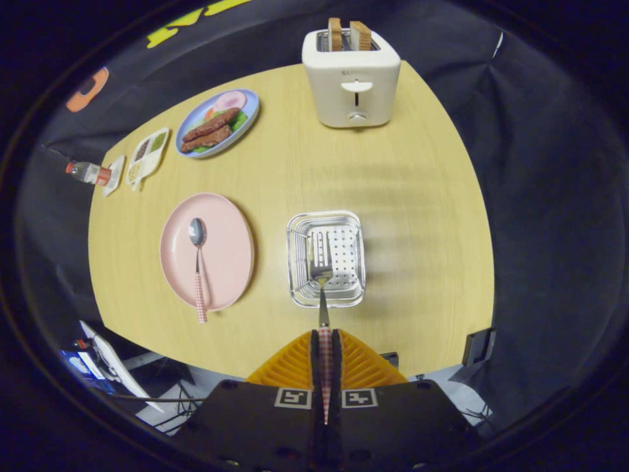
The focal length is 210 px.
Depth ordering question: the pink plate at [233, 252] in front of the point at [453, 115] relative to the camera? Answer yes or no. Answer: Yes.
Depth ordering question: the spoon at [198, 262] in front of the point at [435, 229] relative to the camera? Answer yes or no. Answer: No.
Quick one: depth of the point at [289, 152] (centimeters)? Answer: 33.1cm.
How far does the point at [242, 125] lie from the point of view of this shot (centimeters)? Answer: 32.0cm.
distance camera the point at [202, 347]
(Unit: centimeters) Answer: 32.3cm.
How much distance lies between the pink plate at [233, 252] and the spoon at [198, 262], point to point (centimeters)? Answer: 7.5cm.
